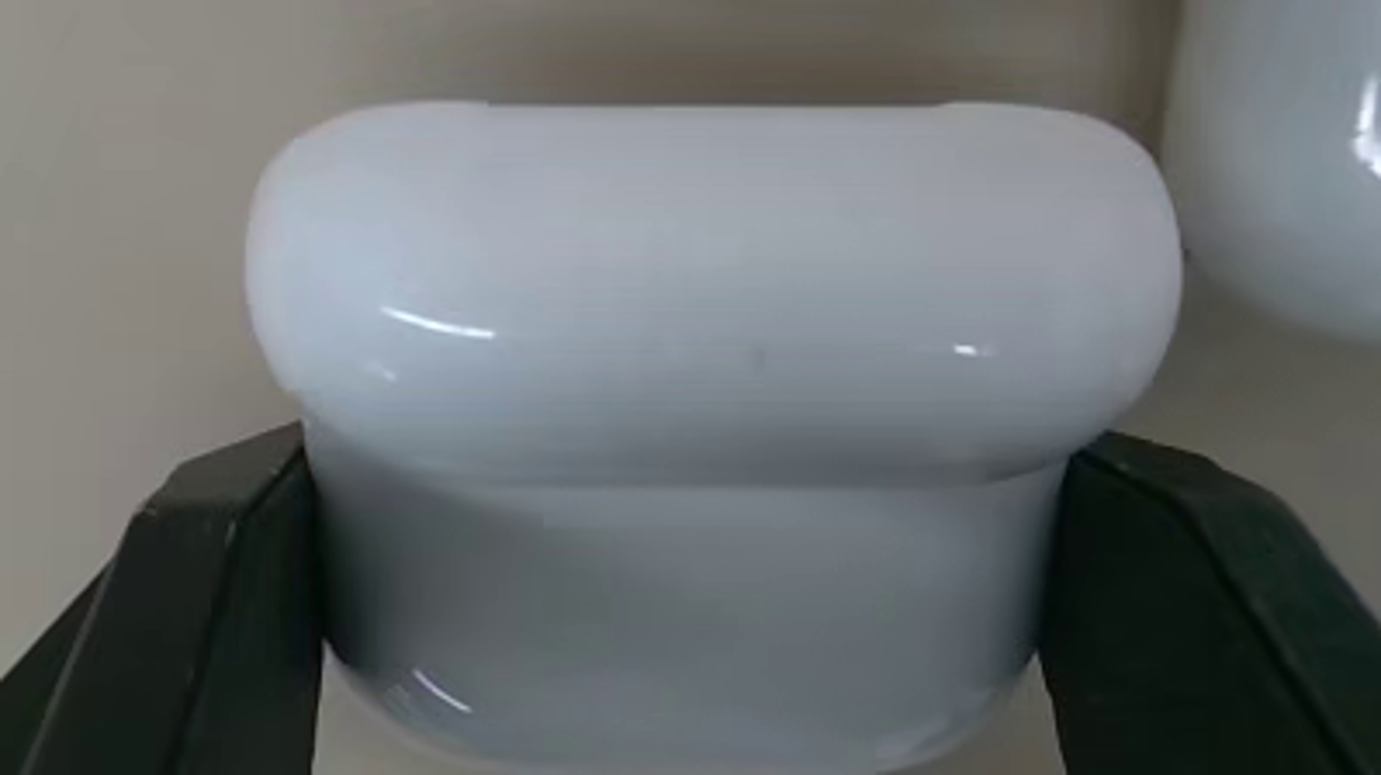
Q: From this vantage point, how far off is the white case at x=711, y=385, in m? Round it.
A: approximately 0.07m
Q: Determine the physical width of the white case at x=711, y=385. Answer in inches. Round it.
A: approximately 2in
